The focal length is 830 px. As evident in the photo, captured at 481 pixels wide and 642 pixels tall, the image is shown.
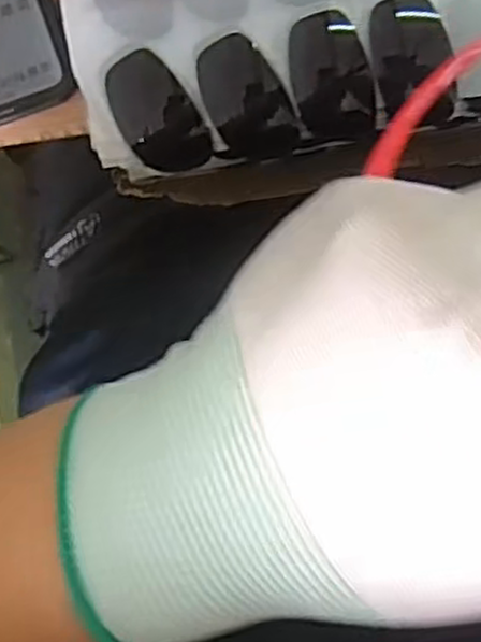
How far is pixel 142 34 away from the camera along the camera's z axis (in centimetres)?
34.0

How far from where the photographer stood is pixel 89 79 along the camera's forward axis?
34.4cm

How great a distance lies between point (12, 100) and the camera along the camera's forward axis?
1.425 ft

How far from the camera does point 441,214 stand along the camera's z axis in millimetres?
148

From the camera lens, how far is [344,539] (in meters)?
0.157

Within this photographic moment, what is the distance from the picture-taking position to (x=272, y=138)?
375 millimetres

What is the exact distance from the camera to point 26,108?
0.442 metres

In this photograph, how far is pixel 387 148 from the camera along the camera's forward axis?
25.5 centimetres

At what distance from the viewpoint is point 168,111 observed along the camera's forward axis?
37.0cm
